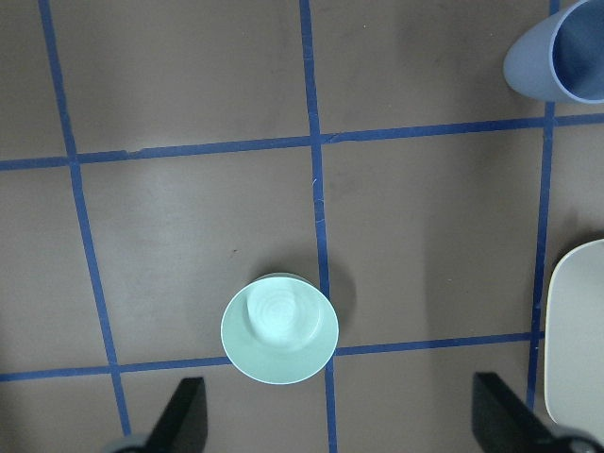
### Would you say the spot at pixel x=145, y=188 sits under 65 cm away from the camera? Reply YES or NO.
YES

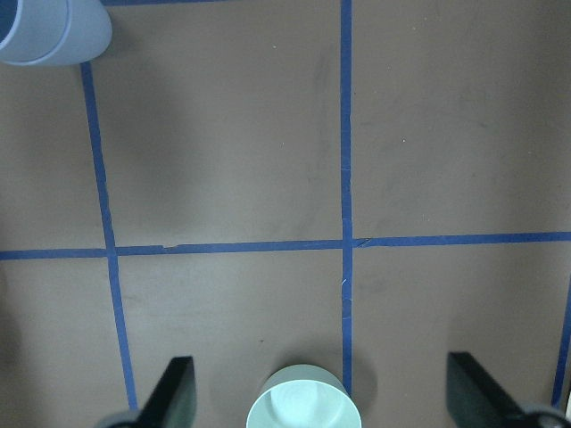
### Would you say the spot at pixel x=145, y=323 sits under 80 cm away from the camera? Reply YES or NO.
YES

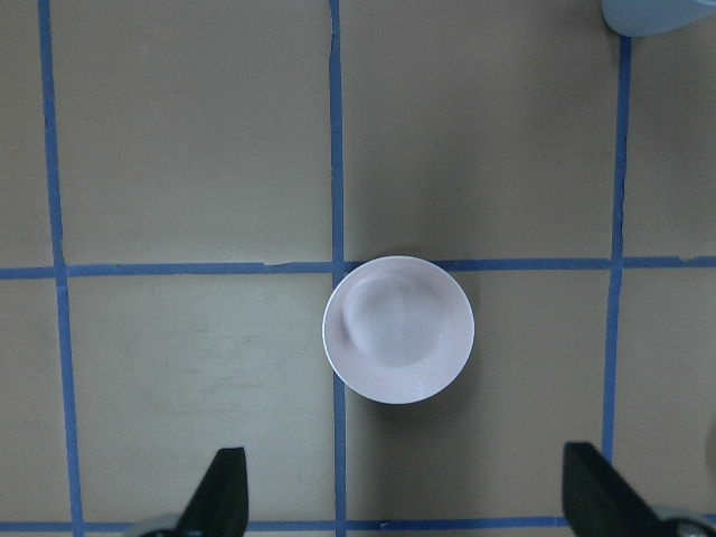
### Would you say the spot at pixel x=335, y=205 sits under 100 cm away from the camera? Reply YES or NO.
YES

